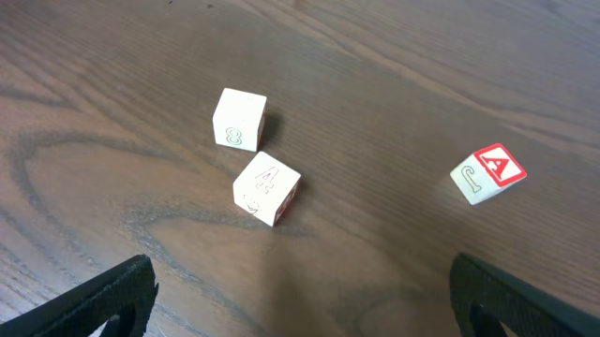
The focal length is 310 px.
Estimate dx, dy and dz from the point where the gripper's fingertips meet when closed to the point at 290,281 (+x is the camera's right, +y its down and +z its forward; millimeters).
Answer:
(-4, 33, 86)

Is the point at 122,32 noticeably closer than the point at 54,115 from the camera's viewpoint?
No

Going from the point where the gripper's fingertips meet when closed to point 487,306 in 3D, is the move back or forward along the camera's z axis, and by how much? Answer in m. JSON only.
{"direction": "back", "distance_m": 0.020}

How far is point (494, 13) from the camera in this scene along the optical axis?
370 mm

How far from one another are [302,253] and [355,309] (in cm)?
4.5

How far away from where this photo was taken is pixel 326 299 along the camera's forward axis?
179mm

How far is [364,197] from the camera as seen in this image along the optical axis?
0.710 feet

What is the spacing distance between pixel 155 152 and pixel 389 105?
0.633 ft

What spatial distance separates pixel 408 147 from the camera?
24.5cm

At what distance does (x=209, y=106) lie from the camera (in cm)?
23.8

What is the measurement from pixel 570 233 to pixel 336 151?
0.19 meters

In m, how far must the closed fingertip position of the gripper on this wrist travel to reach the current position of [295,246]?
0.10

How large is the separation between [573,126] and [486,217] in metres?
0.16

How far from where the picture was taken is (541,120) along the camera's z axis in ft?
0.93

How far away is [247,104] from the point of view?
20.3cm

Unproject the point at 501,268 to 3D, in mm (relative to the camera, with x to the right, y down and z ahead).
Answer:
(138, 69, 204)

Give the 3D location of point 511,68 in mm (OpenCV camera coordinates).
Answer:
(226, -104, 318)

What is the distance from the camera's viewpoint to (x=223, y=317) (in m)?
0.17

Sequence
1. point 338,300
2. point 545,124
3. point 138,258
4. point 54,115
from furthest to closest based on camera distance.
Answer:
1. point 545,124
2. point 54,115
3. point 338,300
4. point 138,258

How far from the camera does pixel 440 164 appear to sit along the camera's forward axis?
0.24m

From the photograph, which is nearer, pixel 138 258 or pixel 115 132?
pixel 138 258

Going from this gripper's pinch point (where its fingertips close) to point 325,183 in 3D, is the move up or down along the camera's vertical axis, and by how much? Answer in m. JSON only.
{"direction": "up", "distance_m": 0.024}

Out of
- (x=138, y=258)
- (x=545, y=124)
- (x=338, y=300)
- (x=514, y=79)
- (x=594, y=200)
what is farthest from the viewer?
(x=514, y=79)

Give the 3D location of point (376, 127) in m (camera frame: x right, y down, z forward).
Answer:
(0.065, -0.033, 0.251)

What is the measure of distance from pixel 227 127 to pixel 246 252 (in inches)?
3.16

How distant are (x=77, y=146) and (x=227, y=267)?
133 mm

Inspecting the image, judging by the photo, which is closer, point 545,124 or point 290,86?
point 290,86
